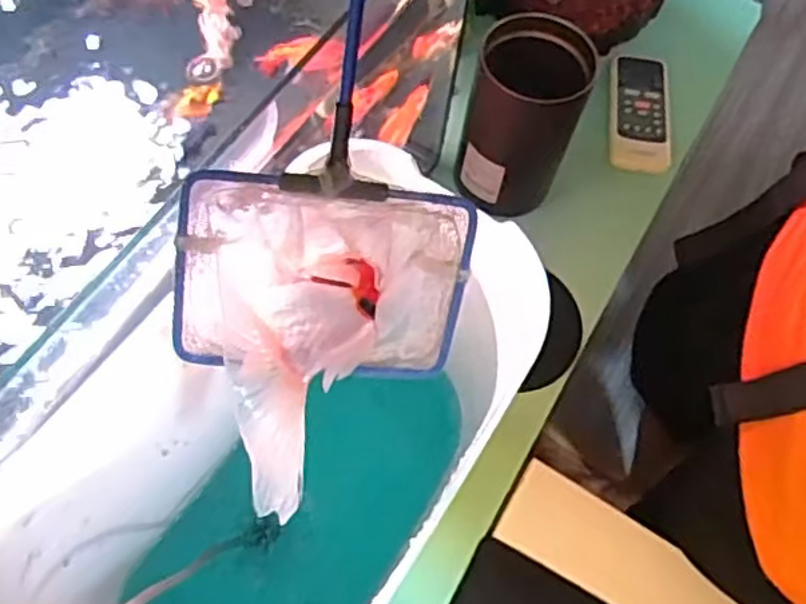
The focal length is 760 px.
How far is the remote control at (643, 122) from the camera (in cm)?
72.1
